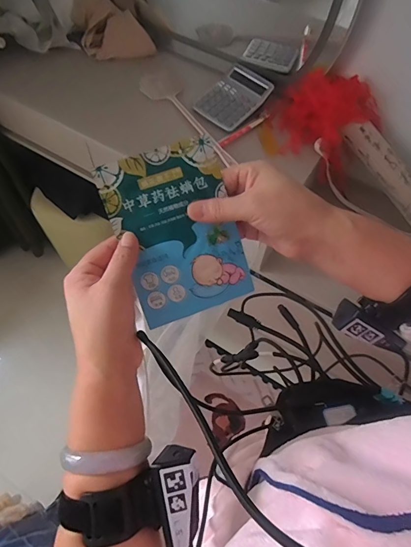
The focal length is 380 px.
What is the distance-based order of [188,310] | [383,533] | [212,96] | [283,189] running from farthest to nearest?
[212,96] → [188,310] → [283,189] → [383,533]

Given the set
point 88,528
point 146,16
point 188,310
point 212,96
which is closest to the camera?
point 88,528

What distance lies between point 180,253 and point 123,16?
1.008m

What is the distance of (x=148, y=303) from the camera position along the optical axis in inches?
13.95

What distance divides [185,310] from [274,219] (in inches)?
4.70

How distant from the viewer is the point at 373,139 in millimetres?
927

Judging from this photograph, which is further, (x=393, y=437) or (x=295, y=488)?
(x=393, y=437)

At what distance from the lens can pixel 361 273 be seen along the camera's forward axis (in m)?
0.339

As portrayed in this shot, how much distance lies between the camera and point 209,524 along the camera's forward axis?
1.299ft

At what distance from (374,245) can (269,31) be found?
4.088 ft

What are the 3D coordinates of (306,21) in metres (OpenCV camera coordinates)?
(0.328, -0.825, 1.243)

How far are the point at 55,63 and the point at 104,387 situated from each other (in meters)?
1.060

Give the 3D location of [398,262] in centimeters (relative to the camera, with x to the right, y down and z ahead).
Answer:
(16.5, -0.9, 32.4)

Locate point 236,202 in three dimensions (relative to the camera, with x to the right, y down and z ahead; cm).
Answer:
(2.7, -6.2, 33.1)

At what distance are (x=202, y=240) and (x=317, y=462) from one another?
8.04 inches

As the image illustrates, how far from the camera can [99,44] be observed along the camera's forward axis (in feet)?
3.470

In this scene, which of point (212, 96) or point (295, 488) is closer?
point (295, 488)

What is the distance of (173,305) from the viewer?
1.181 ft

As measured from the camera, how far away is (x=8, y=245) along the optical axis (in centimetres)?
163.7

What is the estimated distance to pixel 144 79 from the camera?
1.025 meters

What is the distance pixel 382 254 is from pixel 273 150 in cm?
66.6

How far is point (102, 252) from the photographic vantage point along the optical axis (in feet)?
1.094

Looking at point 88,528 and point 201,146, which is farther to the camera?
point 201,146
